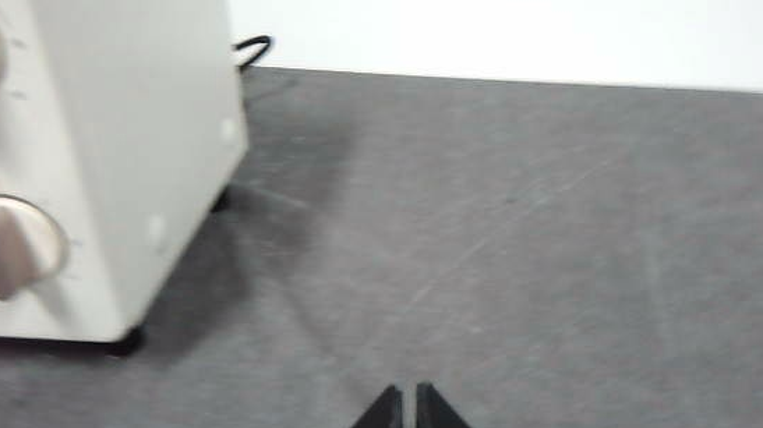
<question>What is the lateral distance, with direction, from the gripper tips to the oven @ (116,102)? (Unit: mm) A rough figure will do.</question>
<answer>112 millimetres left</answer>
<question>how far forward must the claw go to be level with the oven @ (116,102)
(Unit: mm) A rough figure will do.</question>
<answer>145 millimetres</answer>
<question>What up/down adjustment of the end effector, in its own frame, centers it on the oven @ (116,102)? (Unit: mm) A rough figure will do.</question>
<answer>39 millimetres up</answer>
